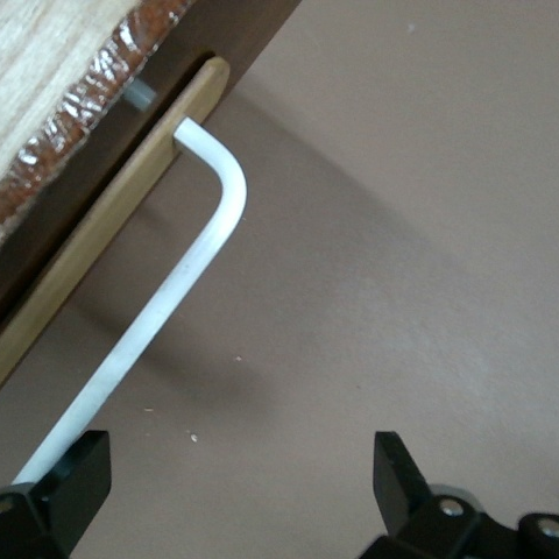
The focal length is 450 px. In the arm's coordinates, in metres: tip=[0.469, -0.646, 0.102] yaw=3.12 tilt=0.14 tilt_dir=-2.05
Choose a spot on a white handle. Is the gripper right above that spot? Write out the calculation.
White handle: at (174, 290)
Going straight down, the gripper lands at: (241, 394)
Gap right in the picture ≈ -0.016 m
Gap up in the picture ≈ 0.060 m
Picture right, in the arm's axes = (cos(yaw), sin(yaw)) = (cos(3.12), sin(3.12)) = (-1.000, 0.022)
Picture up, in the arm's axes = (-sin(yaw), cos(yaw)) = (-0.022, -1.000)
Move = gap right × picture right + gap up × picture up = -0.016 × (-1.000, 0.022) + 0.060 × (-0.022, -1.000) = (0.015, -0.060) m
Goal = tip + move = (0.469, -0.646) + (0.015, -0.060) = (0.484, -0.706) m
Length of the move = √(0.015² + (-0.060)²) = 0.062 m
Lined up (within 0.02 m)? 0.062 ≥ 0.02, so no
